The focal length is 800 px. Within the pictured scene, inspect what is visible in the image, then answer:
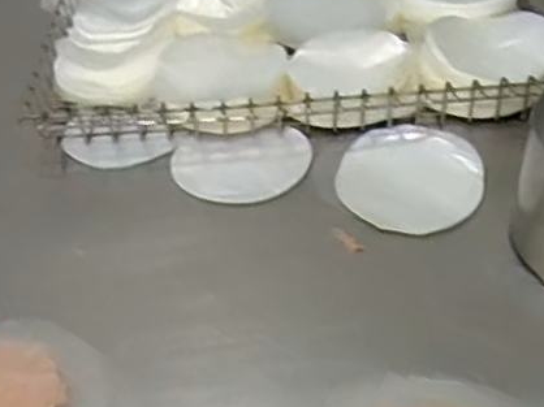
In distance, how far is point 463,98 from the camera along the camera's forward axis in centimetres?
70.9

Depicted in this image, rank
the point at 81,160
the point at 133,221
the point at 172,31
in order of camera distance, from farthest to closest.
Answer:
the point at 172,31 → the point at 81,160 → the point at 133,221

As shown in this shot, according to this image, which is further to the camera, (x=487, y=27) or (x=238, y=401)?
(x=487, y=27)

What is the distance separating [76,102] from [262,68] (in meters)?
0.186

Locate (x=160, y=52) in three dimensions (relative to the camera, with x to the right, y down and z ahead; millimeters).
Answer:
(-106, -145, 766)

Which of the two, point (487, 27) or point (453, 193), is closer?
point (453, 193)

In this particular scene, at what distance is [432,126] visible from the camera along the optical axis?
74.3cm

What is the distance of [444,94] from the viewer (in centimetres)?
71.0

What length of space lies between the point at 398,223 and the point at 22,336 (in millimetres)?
297

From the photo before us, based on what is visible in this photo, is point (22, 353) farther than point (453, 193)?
No

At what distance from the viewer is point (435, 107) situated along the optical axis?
720 millimetres

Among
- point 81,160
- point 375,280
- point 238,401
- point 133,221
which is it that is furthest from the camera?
point 81,160

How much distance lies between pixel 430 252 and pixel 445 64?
0.679 ft

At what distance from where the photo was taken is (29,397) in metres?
0.523

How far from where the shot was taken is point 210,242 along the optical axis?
0.644 meters

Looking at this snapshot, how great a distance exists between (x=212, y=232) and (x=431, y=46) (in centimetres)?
28.8

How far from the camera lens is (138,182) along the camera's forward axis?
28.20 inches

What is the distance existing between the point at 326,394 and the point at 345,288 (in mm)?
94

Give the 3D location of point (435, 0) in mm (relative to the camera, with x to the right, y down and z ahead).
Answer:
(175, -218, 840)

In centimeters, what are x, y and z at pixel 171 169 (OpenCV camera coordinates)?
(-9.0, -3.1, 72.3)

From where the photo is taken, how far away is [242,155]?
737 millimetres

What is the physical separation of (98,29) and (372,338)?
20.24 inches

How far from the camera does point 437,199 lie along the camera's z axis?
26.02 inches
